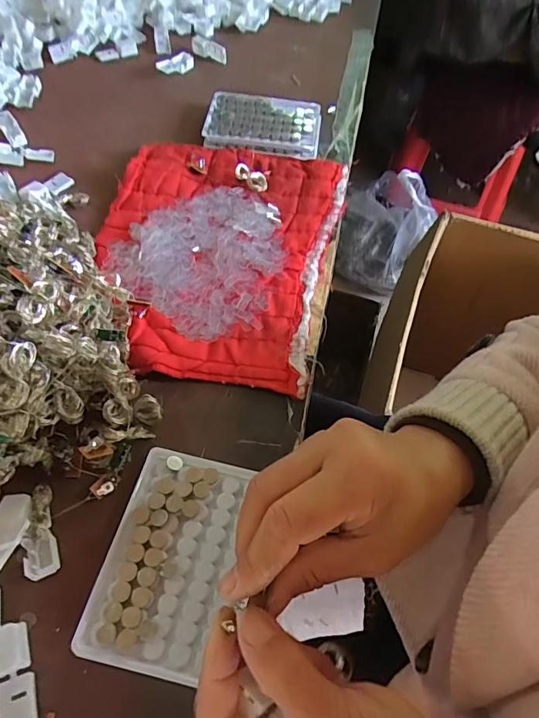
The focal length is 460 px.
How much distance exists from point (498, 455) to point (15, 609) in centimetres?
30.3

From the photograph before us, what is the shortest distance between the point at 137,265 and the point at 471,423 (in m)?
0.320

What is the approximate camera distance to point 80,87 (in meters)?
0.628

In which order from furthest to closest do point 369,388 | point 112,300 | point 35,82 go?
point 369,388
point 35,82
point 112,300

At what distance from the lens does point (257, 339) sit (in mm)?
392

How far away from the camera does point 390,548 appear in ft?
0.678

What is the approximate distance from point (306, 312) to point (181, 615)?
0.843 ft

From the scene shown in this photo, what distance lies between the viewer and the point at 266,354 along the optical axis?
38.2 cm

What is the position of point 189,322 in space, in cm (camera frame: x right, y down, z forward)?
(-6.9, -3.1, 39.9)

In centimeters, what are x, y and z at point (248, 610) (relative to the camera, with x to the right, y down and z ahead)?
(-0.9, 10.9, 19.2)

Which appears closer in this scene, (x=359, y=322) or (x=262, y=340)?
(x=262, y=340)

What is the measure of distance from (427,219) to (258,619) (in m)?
1.156

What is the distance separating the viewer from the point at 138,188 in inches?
19.03

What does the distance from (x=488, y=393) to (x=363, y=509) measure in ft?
0.456

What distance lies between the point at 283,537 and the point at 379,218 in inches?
51.43

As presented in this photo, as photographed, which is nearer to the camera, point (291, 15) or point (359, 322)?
point (291, 15)

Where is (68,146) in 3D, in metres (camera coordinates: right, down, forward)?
(-0.228, -0.241, 0.540)

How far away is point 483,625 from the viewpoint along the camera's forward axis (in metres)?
0.200

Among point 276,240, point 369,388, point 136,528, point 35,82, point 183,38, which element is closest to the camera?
point 136,528

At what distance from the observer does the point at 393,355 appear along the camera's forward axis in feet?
2.932

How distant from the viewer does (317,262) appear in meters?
0.448

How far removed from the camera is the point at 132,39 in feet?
2.236

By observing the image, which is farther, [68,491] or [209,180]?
[209,180]
